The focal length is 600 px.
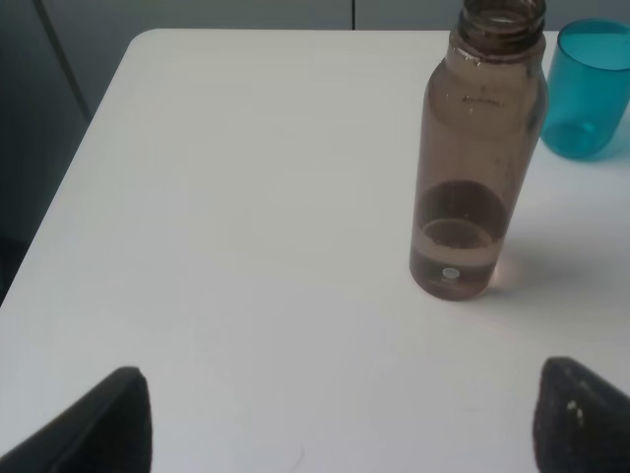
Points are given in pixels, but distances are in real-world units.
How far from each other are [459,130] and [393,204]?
0.17 m

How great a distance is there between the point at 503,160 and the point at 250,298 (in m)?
0.20

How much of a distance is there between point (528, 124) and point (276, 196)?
0.769 ft

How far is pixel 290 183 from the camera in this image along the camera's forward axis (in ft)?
1.65

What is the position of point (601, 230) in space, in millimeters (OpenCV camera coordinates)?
(220, -2, 461)

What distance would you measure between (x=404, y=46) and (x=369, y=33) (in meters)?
0.04

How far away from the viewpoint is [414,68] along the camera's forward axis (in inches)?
23.41

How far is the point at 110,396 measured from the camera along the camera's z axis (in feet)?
0.31

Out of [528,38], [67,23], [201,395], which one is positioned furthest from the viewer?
[67,23]

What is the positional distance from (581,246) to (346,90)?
10.10 inches

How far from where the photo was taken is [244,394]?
0.39 metres

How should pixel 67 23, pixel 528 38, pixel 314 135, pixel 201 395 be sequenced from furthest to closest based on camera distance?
pixel 67 23 → pixel 314 135 → pixel 201 395 → pixel 528 38

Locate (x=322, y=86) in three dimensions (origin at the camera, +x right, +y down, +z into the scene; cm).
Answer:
(0.8, -14.3, 58.3)

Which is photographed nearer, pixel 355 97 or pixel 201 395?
pixel 201 395

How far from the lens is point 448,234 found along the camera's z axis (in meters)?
0.37

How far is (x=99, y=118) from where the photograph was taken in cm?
56.1

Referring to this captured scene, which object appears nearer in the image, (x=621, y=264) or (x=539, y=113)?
(x=539, y=113)

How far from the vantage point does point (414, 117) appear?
0.55m

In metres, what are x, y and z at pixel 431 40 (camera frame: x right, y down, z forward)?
(0.122, -0.199, 0.623)

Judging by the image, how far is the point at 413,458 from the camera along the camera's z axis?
0.36 meters

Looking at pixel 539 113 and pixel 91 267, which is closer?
pixel 539 113

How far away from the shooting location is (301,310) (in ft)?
1.39

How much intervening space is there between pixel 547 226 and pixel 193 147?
0.997 feet
